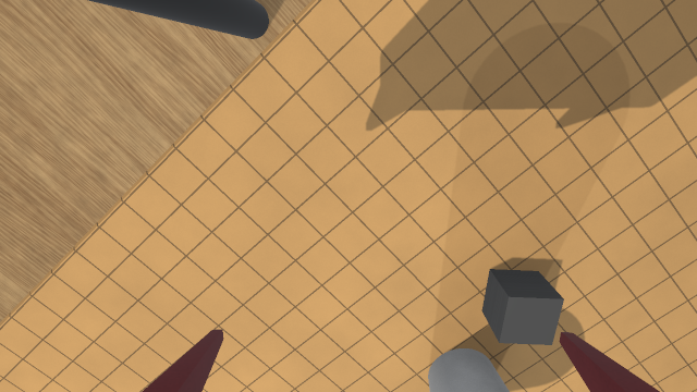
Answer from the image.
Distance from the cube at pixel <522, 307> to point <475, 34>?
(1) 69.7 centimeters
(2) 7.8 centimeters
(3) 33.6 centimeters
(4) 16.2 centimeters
4

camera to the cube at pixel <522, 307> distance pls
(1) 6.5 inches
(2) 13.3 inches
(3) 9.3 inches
3

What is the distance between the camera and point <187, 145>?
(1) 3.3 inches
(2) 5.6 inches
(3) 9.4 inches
3

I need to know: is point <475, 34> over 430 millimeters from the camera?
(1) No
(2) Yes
1

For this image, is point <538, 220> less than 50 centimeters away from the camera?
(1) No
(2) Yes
2

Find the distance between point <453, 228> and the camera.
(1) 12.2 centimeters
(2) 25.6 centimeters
2

